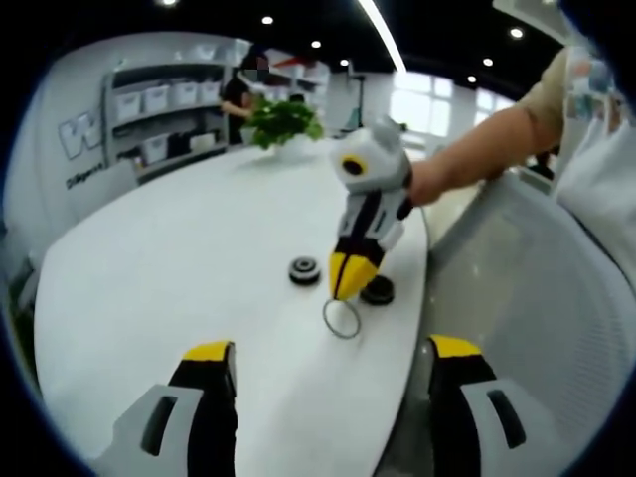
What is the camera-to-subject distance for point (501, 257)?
194 mm

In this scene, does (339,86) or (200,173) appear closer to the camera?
(200,173)

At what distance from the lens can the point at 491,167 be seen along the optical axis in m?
0.223

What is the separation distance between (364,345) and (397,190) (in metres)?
0.168

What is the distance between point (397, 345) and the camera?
7.85 inches

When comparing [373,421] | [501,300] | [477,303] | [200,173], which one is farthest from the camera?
[200,173]

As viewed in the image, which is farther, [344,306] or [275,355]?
[344,306]

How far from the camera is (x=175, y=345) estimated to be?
0.174 metres

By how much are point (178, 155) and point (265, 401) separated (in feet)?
8.057

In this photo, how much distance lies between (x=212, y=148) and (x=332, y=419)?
8.689 ft

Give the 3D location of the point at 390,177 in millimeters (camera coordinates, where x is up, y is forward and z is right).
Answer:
(67, 200, 65)

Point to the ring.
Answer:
(325, 318)

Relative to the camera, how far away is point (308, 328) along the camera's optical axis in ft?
0.714

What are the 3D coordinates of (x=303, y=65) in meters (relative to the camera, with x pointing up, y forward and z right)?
(3.391, 2.927, -0.424)

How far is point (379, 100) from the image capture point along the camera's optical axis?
4.048 meters

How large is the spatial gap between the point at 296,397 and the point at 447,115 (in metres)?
5.325

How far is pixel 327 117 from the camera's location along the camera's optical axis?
453.7 centimetres

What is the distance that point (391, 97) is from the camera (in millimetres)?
3902
